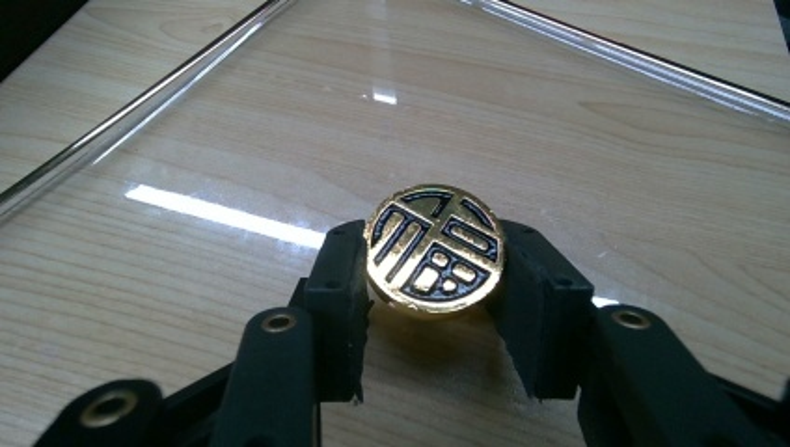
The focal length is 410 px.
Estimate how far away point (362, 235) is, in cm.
9.3
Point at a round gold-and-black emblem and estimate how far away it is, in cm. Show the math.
Position in the image: (435, 239)
Edge pixels: (368, 256), (503, 243)
Span in pixels = √((503 − 368)² + (256 − 243)²) = 136 px
Real span ≈ 3.0 cm
Distance = focal length × real span ÷ span in pixels = 410 × 3.0 ÷ 136 = 9.0 cm
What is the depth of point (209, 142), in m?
0.146
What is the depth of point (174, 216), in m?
0.130
